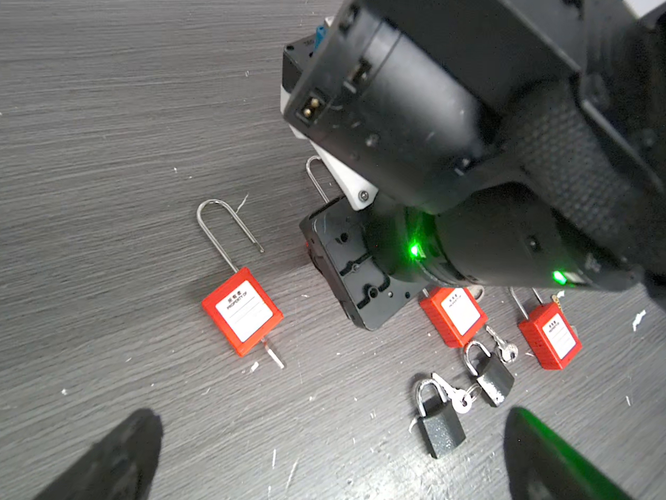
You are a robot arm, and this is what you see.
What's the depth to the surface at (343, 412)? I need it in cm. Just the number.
28

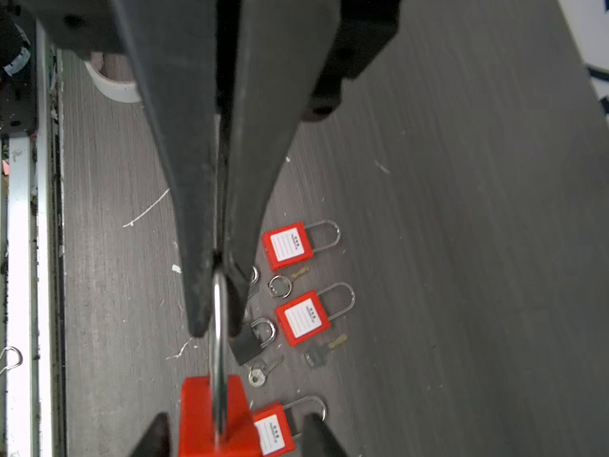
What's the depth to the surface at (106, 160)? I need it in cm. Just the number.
33

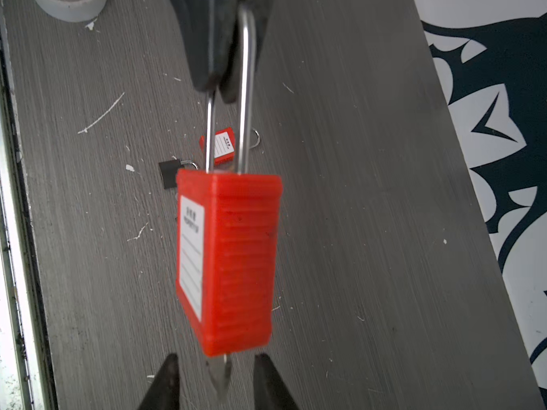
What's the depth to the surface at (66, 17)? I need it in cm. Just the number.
31

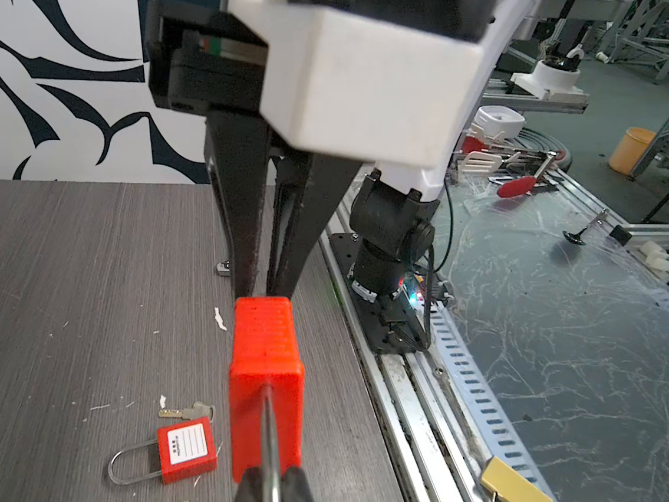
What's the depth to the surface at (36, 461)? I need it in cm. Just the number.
29

